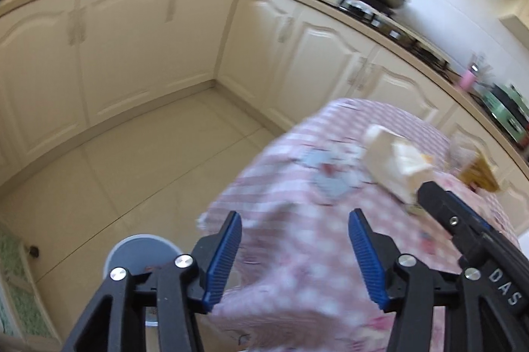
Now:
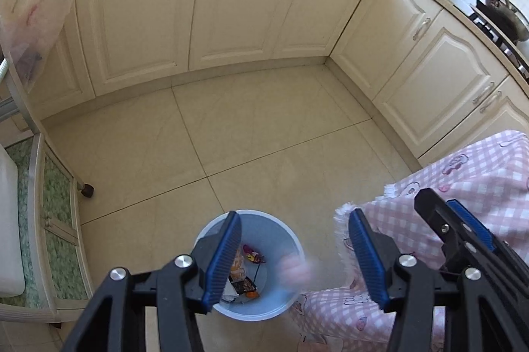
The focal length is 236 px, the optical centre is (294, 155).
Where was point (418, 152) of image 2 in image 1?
hidden
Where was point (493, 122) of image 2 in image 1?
[374, 95]
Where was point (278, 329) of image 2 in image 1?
[214, 338]
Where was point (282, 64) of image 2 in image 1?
[171, 99]
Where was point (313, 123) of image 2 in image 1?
[205, 146]
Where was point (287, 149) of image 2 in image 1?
[184, 176]
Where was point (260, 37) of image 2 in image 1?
[142, 81]
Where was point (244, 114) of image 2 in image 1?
[142, 154]
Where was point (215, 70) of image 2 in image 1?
[112, 120]
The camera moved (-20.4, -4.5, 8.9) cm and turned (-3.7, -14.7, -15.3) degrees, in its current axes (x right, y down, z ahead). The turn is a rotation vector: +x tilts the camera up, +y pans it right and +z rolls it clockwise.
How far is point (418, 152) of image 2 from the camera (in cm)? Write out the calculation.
Match in image 1: hidden, so can't triangulate
Estimated depth ≈ 110.1 cm
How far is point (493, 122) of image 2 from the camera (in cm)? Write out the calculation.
Match in image 1: (374, 95)
Lens distortion: too large to triangulate
Estimated depth ≈ 72.8 cm
